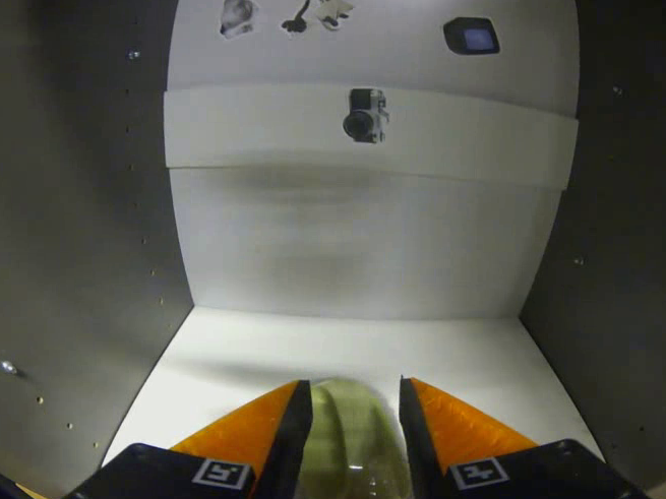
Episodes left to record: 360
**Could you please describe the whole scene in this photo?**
The view looks into a box-like space with dark side walls dotted with small holes or fasteners, and a pale back wall and floor. A few small pictures or cutouts, including one that looks like a camera, are on the back wall. At the bottom, two black and orange gripper fingers with square markers sit on either side of a shiny, yellowish-green rounded object.

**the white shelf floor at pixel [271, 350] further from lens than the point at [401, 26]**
Yes

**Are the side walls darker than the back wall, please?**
Yes, they are darker.

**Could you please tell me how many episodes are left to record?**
360 episodes.

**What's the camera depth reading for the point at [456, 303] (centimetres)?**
Approximately 29.5 centimetres

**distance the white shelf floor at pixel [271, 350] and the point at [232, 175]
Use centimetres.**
Approximately 16.1 centimetres

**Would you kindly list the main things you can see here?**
A gripper with two fingers, a shiny greenish rounded object, dark side walls, a pale back wall and floor, and some small pictures on the back wall.

